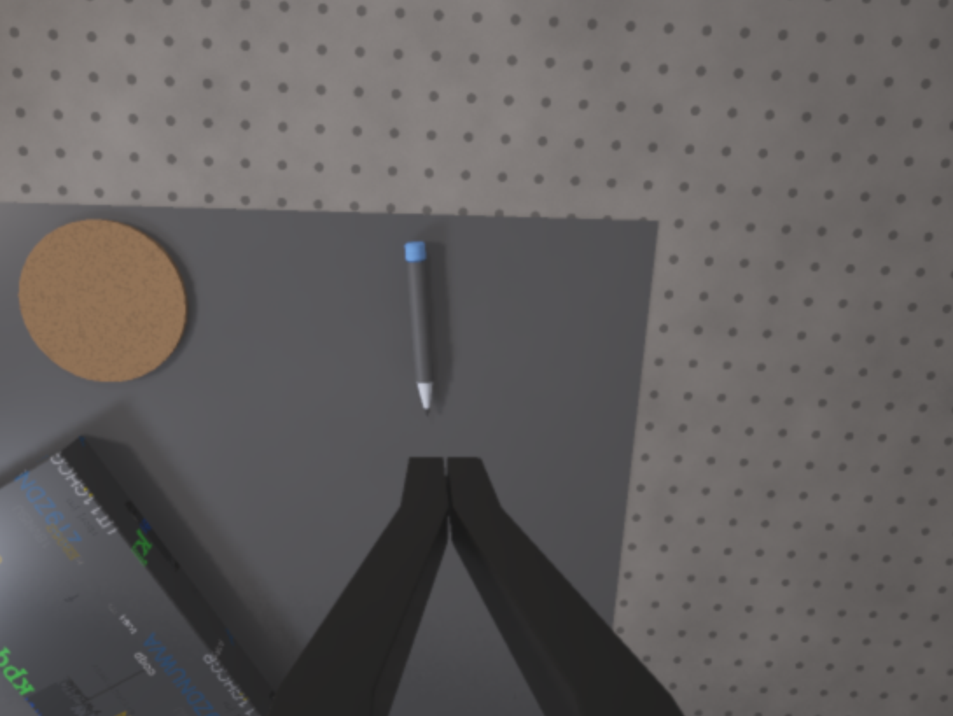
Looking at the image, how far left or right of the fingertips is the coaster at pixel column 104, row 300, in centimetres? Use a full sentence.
The TCP must translate sideways to align with the coaster at pixel column 104, row 300, by 16.8 cm left.

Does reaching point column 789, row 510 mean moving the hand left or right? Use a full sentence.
In the photo, point column 789, row 510 is found to the right of the gripper.

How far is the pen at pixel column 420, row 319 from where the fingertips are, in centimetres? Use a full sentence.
The pen at pixel column 420, row 319 lies roughly 14.5 cm from the fingertips.

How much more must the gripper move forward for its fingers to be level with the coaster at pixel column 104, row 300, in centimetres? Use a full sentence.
Along where the gripper points, the separation between its tips and the coaster at pixel column 104, row 300 is 14.9 cm.

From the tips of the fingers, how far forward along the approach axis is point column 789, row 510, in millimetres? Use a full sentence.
Projected onto the approach axis, the distance from the fingertips to point column 789, row 510 comes to 156 mm.

